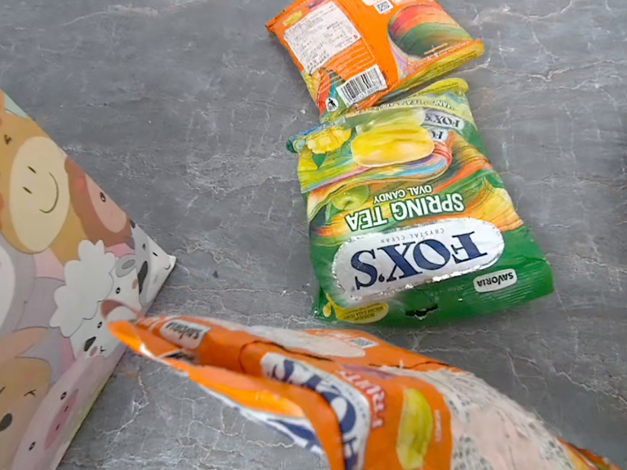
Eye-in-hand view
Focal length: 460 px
Would the green packet at pixel (423,246) make it through a 6cm-wide passage? Return JSON.
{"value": false}

If you measured straight from the green packet at pixel (423,246) to the orange packet at pixel (368,37) with a ruler, what would you get in cm? Return JSON.
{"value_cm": 17.4}

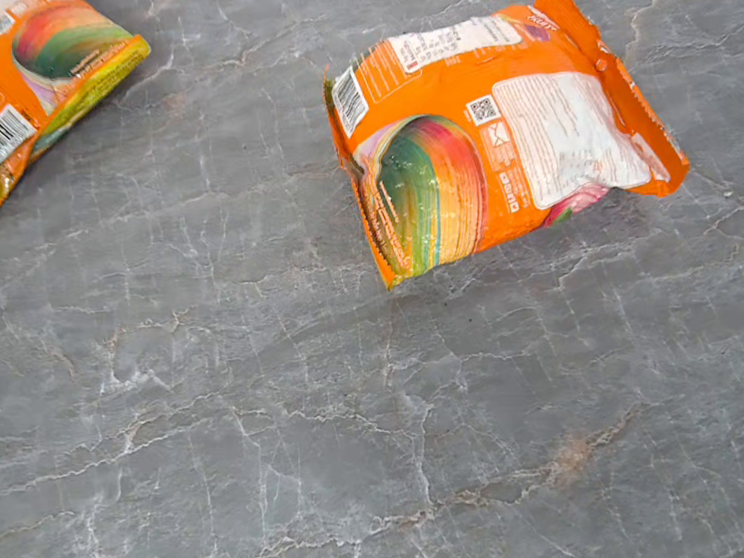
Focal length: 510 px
Would the orange snack packet at pixel (492,119) make it through a 20cm-wide passage? Return JSON.
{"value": true}

